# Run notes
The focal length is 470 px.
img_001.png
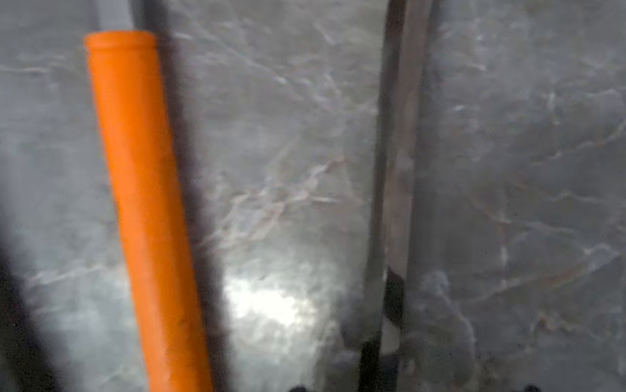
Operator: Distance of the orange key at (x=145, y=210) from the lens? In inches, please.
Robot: 3.8 inches.
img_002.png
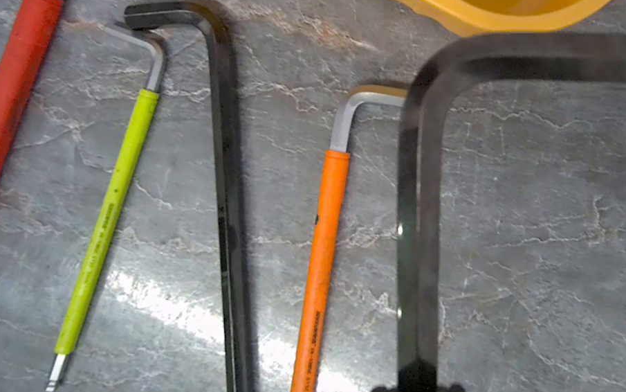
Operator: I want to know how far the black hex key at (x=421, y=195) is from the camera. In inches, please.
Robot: 3.3 inches.
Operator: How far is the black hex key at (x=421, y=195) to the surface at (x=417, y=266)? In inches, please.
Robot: 0.5 inches.
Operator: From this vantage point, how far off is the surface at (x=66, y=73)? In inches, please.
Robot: 9.8 inches.
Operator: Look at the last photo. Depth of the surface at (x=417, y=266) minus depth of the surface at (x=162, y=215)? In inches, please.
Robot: -6.3 inches.
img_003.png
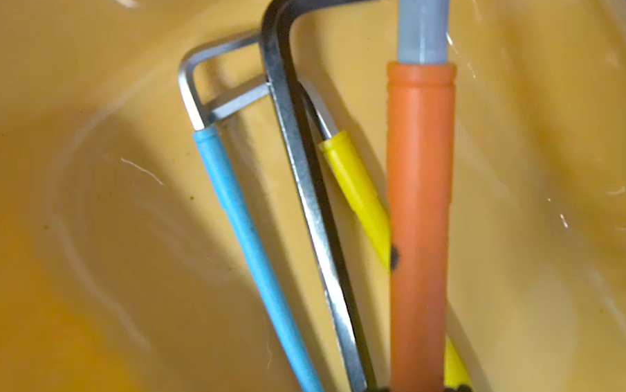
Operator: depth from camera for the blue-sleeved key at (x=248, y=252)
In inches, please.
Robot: 5.9 inches.
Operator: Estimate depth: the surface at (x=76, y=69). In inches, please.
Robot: 4.9 inches.
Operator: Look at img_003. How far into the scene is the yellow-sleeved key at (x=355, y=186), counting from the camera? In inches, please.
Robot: 5.8 inches.
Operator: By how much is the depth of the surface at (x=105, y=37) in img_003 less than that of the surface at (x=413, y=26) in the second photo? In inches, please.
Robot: 3.7 inches.
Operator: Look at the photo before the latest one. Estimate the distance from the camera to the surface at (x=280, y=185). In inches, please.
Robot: 9.2 inches.
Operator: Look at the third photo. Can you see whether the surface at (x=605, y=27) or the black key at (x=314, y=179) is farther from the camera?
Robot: The black key at (x=314, y=179).
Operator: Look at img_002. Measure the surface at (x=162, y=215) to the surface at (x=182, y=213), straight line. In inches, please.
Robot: 0.4 inches.
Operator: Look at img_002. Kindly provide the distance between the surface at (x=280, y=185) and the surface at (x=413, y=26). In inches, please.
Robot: 3.8 inches.
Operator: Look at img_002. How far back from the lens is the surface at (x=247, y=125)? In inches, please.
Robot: 9.2 inches.
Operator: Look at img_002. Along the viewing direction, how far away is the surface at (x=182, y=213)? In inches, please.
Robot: 9.6 inches.
